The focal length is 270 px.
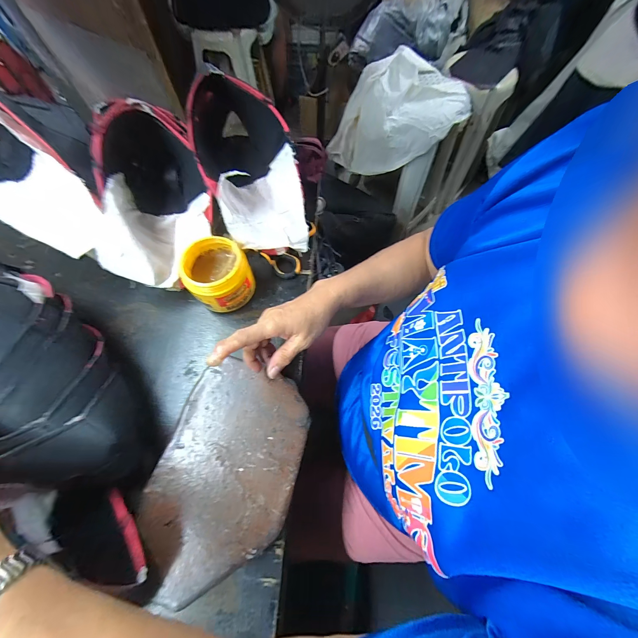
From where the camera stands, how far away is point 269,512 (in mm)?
324

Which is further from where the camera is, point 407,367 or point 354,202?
point 354,202

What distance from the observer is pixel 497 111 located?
41.39 inches

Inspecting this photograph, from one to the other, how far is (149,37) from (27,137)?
111.5 cm

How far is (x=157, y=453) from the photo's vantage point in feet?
1.16

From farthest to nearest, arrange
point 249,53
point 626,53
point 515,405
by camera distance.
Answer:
point 249,53 → point 626,53 → point 515,405

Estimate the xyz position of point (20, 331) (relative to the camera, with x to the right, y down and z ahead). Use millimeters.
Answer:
(-325, 13, 294)

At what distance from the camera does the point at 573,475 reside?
142mm

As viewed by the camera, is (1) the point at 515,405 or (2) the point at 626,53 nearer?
(1) the point at 515,405

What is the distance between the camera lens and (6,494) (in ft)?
0.94

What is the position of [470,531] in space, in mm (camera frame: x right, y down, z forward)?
(95, 134, 170)

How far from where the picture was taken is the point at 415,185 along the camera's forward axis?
1074mm

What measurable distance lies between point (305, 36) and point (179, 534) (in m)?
2.10

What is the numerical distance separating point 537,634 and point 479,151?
60.90 inches

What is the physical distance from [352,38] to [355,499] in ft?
4.88

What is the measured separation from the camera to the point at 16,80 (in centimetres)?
134.4

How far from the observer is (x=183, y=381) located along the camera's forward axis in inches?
15.97

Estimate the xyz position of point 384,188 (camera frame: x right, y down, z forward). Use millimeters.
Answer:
(345, -687, 1429)

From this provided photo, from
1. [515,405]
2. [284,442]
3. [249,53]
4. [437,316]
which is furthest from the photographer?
[249,53]

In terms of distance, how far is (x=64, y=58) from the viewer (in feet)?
4.16

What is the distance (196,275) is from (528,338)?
1.466ft

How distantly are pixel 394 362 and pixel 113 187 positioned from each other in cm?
44.7
